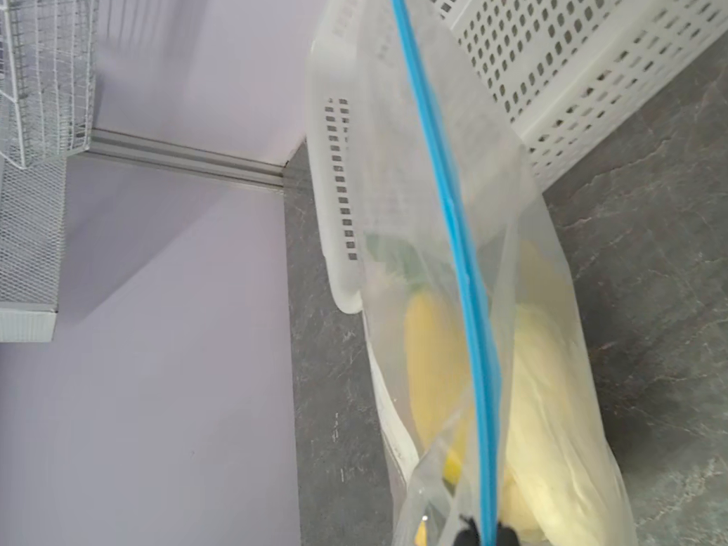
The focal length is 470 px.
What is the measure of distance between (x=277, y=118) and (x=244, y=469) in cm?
51.2

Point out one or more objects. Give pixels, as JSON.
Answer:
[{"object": "zipper", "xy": [451, 208]}]

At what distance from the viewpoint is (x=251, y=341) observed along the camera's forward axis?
0.849 meters

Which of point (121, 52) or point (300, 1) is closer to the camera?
point (300, 1)

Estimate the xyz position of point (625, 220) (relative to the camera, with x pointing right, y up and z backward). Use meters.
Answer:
(0.161, 0.031, -0.263)

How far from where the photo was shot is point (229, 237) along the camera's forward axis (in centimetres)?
89.0

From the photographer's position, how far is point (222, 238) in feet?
2.905

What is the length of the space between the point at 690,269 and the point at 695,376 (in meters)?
0.055

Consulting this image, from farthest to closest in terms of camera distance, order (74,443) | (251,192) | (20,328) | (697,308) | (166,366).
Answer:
1. (251,192)
2. (166,366)
3. (74,443)
4. (20,328)
5. (697,308)

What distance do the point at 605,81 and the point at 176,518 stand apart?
2.516 ft

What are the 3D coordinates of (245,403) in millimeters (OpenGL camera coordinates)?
(-174, -195, -817)

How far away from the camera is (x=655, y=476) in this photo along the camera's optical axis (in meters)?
0.236

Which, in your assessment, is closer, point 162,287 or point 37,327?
point 37,327

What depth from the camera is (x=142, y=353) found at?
31.15 inches

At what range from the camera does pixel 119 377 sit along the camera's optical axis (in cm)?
77.1

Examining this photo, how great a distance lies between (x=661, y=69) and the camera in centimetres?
21.7

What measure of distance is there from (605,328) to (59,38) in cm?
48.2

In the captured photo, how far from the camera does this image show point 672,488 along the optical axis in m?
0.227
